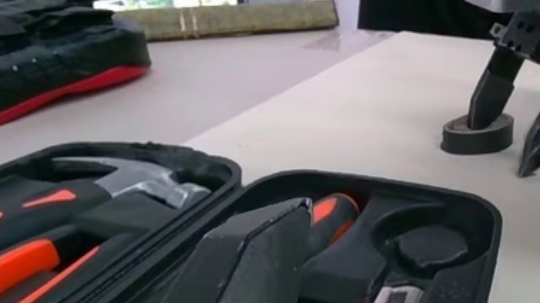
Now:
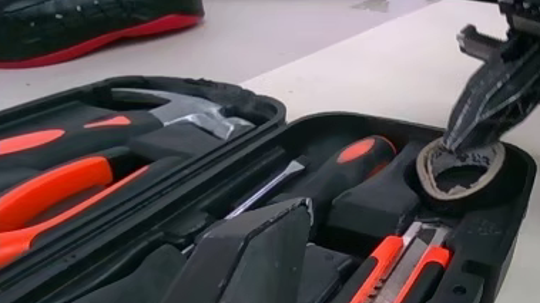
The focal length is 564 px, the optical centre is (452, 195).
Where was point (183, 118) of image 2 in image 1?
[132, 187]
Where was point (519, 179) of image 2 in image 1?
[485, 232]
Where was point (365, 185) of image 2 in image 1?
[331, 250]
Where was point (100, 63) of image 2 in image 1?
[40, 124]
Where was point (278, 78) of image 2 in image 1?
[233, 131]
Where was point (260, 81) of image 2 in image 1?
[213, 135]
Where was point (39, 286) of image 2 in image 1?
out of view
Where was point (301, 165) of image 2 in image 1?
hidden
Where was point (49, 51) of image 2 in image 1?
out of view
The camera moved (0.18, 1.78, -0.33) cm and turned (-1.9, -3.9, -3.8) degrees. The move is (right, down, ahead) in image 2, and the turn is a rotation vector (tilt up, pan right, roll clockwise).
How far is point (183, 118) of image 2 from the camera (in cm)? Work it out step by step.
Match in image 1: (132, 187)
Lens distortion: small
With the camera's turn undone = (132, 187) rotated by (1.9, 3.9, 3.8) degrees = (182, 150)
Disparity in y = 150 - 118 = 32 px
Pixels from centre = 150 - 195 = -45 px
Depth = (focal length * move down - pixels from centre * move ahead) / disparity = (564 * 1.78 - (-45) * (-0.33)) / 32 = (1003.92 - 14.85) / 32 = 989.07 / 32 = 30.9 cm
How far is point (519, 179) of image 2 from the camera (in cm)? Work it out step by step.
Match in image 1: (485, 232)
Lens distortion: small
With the camera's turn undone = (485, 232) rotated by (1.9, 3.9, 3.8) degrees = (522, 217)
Disparity in y = 217 - 179 = 38 px
Pixels from centre = 217 - 195 = 22 px
Depth = (focal length * move down - pixels from centre * move ahead) / disparity = (564 * 1.78 - 22 * (-0.33)) / 38 = (1003.92 - (-7.26)) / 38 = 1011.18 / 38 = 26.6 cm
